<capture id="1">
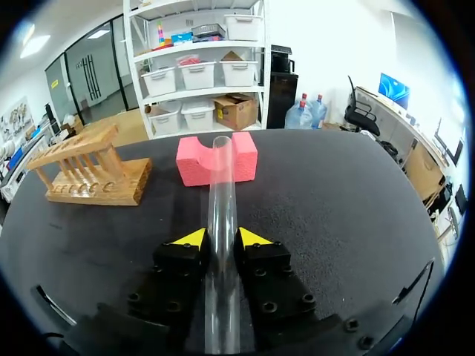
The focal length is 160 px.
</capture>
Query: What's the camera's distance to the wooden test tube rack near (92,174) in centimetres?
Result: Around 16.6 cm
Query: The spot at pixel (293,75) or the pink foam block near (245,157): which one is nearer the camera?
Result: The pink foam block near (245,157)
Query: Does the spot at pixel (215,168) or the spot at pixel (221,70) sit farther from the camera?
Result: The spot at pixel (221,70)
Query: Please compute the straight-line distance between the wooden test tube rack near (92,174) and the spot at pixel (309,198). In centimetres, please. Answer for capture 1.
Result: Around 28.6 cm
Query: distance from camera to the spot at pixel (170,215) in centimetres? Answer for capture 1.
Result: Around 14.4 cm
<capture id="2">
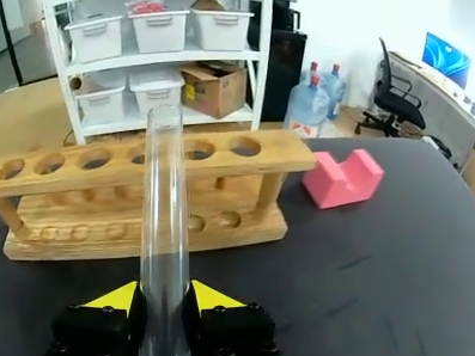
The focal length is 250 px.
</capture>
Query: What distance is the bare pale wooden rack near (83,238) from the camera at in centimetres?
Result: Around 16.2 cm
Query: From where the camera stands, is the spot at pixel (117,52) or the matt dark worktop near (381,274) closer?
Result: The matt dark worktop near (381,274)
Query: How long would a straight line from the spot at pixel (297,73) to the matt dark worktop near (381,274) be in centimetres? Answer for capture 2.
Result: Around 170.6 cm
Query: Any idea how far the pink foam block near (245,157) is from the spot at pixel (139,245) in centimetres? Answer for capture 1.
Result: Around 13.5 cm
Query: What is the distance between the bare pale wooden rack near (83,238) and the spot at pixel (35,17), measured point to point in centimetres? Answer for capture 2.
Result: Around 333.2 cm
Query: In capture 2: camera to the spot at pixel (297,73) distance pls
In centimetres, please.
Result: Around 166.3 cm
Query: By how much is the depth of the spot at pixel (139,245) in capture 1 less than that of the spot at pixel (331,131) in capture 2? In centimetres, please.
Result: 180.4 cm
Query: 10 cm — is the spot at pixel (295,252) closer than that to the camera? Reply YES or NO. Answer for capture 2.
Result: NO
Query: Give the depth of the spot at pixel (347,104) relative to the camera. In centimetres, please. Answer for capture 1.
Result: Around 174.1 cm
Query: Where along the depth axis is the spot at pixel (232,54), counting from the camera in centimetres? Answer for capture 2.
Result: Around 129.0 cm
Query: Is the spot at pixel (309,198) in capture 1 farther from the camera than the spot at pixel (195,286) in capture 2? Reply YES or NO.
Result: YES
